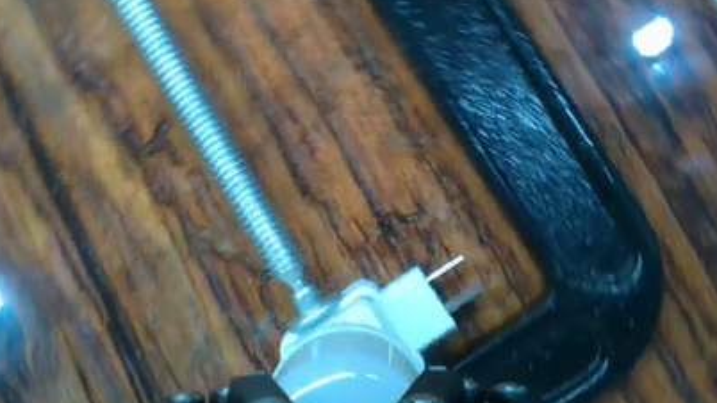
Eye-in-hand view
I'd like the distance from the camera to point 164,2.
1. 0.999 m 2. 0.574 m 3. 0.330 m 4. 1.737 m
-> 3
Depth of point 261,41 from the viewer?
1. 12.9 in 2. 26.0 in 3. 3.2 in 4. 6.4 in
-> 1
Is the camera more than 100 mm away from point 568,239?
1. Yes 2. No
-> 1
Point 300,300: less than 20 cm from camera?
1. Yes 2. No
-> 2
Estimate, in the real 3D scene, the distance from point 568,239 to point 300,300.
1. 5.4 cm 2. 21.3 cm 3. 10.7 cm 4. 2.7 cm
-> 3
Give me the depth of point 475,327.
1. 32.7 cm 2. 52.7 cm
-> 1
